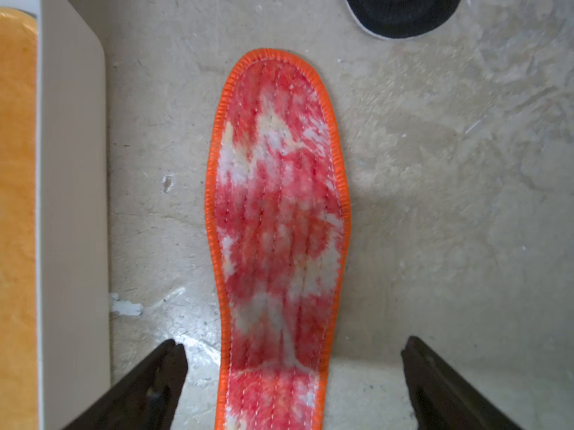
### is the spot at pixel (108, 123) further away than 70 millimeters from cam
Yep

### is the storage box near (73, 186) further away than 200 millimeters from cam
Nope

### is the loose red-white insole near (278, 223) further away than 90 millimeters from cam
Yep

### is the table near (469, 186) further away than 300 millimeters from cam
Nope

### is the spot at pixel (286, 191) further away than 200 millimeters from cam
Nope

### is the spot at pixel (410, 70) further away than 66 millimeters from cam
Yep

